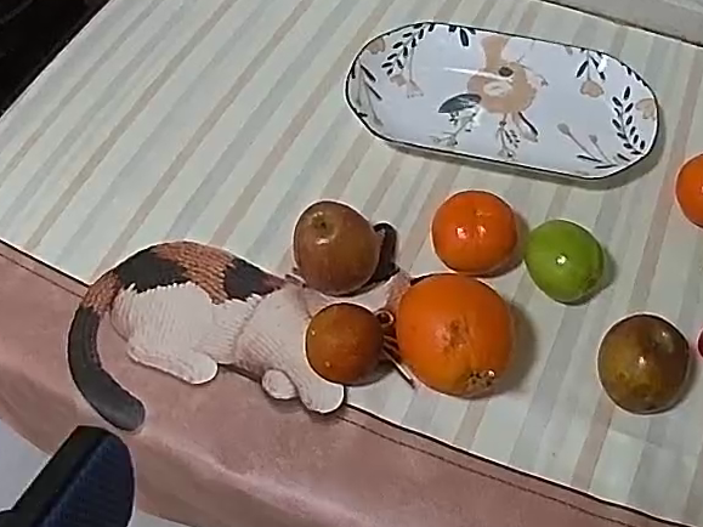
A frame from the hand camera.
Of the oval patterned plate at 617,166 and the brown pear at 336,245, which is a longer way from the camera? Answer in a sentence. For the oval patterned plate at 617,166 versus the brown pear at 336,245, the deeper object is the oval patterned plate.
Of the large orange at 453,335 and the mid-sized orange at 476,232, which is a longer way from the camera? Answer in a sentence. For the large orange at 453,335 versus the mid-sized orange at 476,232, the deeper object is the mid-sized orange.
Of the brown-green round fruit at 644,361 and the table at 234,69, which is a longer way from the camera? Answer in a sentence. For the brown-green round fruit at 644,361 versus the table at 234,69, the deeper object is the table.
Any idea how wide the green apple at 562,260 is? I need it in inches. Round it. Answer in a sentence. Side to side, the width of the green apple at 562,260 is about 3 in.
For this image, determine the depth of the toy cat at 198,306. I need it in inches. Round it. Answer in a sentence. Seen from the camera, the toy cat at 198,306 lies at a depth of 21 in.
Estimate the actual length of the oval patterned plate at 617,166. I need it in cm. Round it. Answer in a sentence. The physical length of the oval patterned plate at 617,166 comes to roughly 28 cm.
